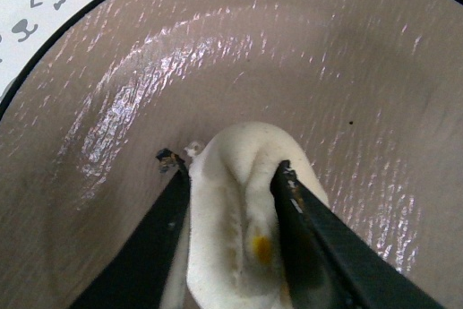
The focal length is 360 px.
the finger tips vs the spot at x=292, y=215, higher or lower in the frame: Higher.
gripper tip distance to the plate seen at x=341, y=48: 9.7 cm.
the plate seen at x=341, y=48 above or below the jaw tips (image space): Above.
